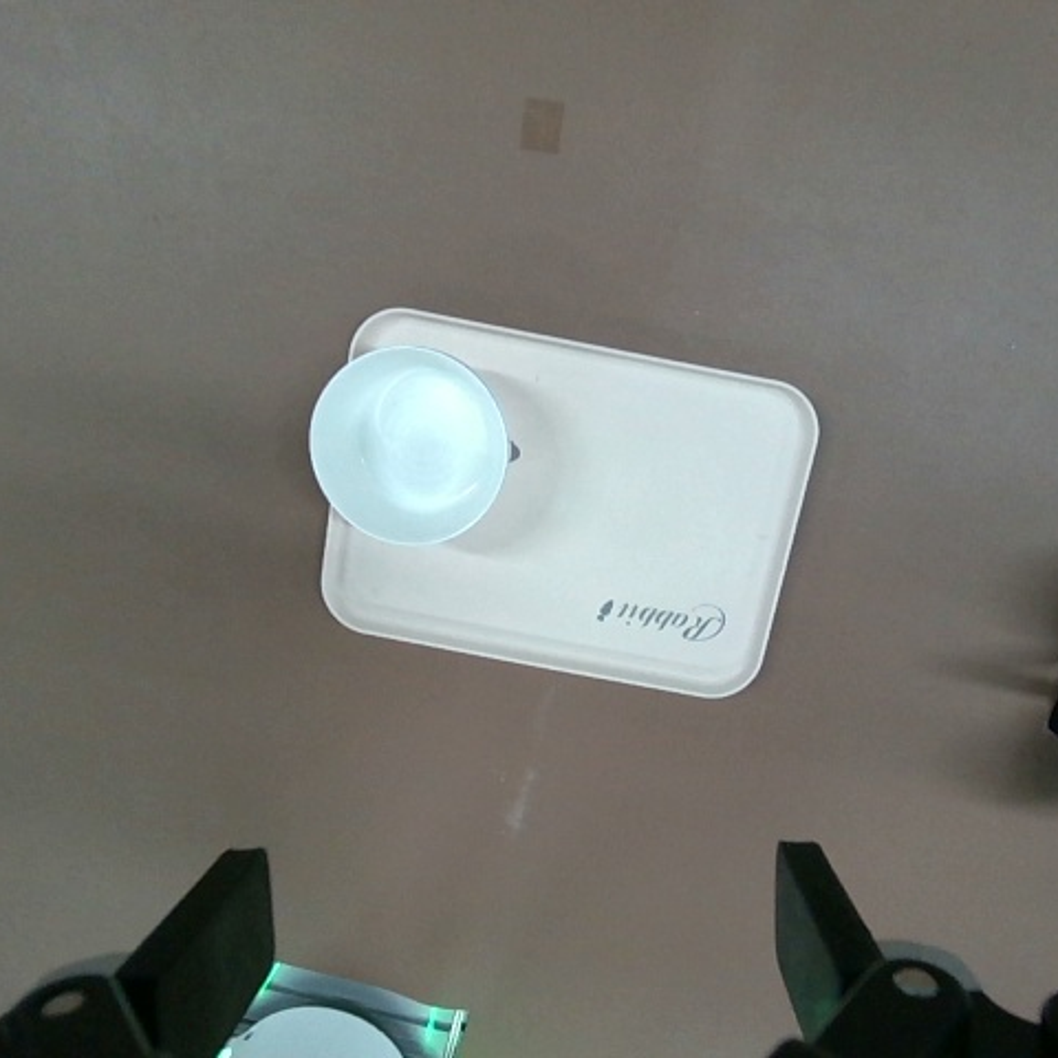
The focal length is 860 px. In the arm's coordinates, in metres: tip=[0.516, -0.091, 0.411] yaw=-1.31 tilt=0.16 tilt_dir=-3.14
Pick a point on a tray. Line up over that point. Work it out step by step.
Tray: pixel (627, 556)
Where the gripper would land: (592, 479)
Offset right in the picture: about 0.023 m
Offset up in the picture: about -0.053 m
Picture right, in the arm's axes = (cos(yaw), sin(yaw)) = (cos(-1.31), sin(-1.31)) = (0.258, -0.966)
Picture up, in the arm's axes = (-sin(yaw), cos(yaw)) = (0.966, 0.258)
Move = offset right * picture right + offset up * picture up = 0.023 * (0.258, -0.966) + (-0.053) * (0.966, 0.258) = (-0.045, -0.036) m
New position = tip + move = (0.516, -0.091) + (-0.045, -0.036) = (0.471, -0.127) m
Length of the move = sqrt((-0.045)^2 + (-0.036)^2) = 0.058 m
Lined up before moving (within 0.02 m)? 0.058 >= 0.02, so no
